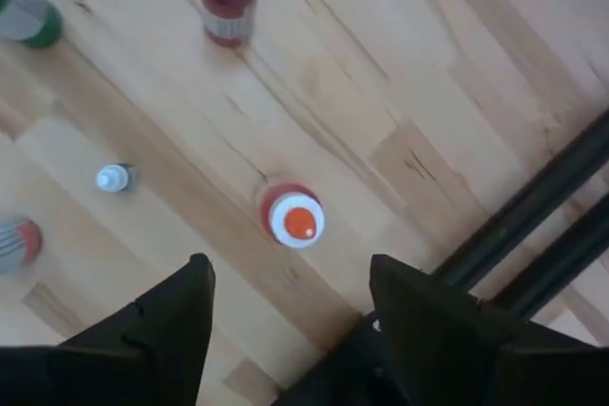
**For alignment with the green bottle, what lateral step should the arm take? Give it in cm. Round it.**
left by 15

**In the eye-in-hand camera, how far vertically is the green bottle from the gripper's approach line? Give it in cm. Round it.**
up by 8

**From the fingertips, how far forward (along the gripper axis) is the green bottle? Give it in cm. Round it.**
14

